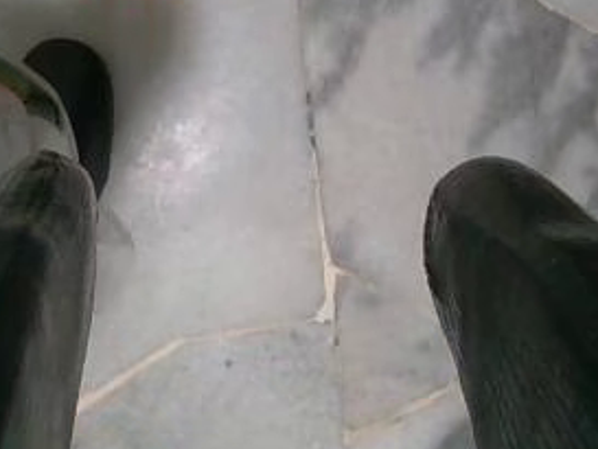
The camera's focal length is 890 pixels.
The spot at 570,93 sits 681 millimetres from the camera.
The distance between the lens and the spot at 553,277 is 75 millimetres.
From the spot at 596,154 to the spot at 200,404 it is 351 millimetres.
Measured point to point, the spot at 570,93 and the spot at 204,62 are 274 millimetres apart.
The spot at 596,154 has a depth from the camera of 695 millimetres.
